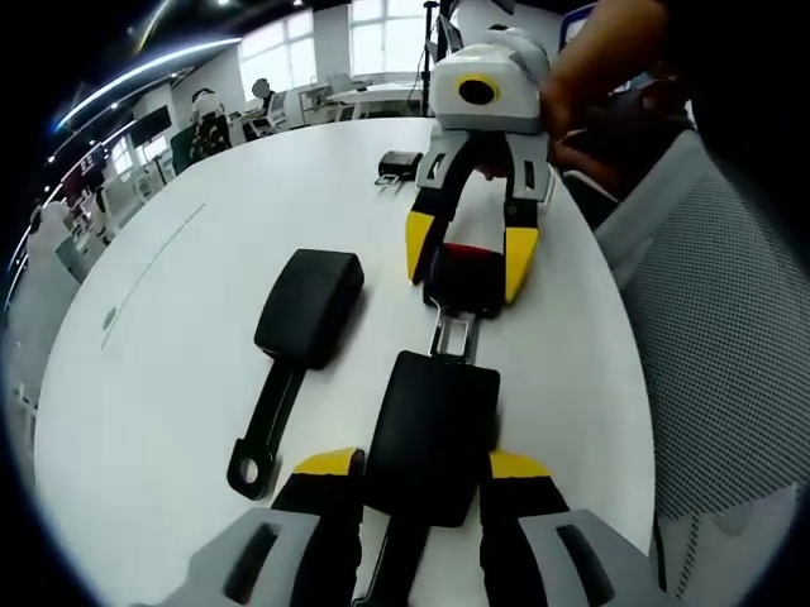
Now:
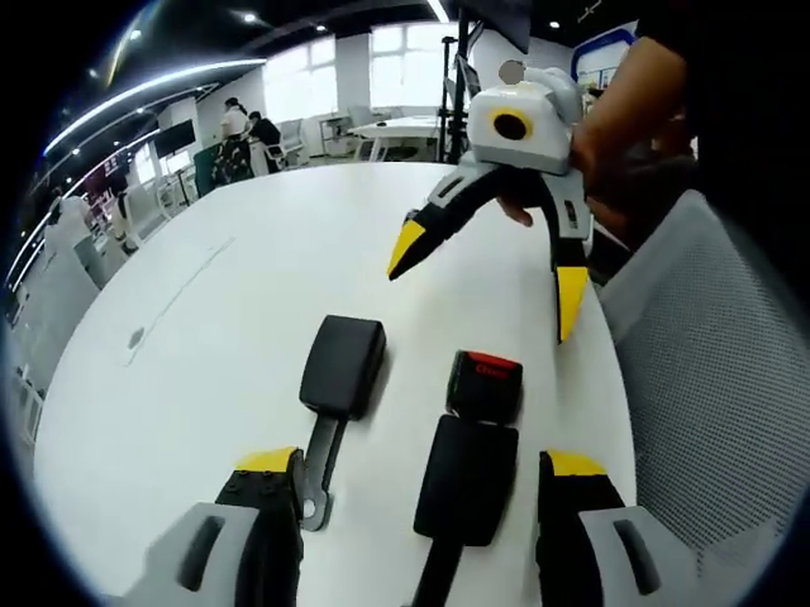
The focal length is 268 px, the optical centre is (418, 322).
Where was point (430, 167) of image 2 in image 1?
[410, 121]
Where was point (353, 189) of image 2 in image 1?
[329, 144]
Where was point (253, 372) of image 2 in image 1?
[215, 328]
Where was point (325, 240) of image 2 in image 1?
[296, 191]
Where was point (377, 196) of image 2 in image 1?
[353, 148]
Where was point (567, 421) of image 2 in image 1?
[571, 366]
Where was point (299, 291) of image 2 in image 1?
[266, 241]
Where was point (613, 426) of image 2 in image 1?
[622, 374]
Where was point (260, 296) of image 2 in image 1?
[226, 251]
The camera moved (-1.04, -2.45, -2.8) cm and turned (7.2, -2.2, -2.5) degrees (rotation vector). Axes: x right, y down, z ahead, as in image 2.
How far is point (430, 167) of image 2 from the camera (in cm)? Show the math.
In image 1: (410, 121)
Lens distortion: too large to triangulate
Estimated depth ≈ 60.3 cm
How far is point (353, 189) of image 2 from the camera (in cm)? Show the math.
In image 1: (329, 144)
Lens distortion: too large to triangulate
Estimated depth ≈ 49.1 cm
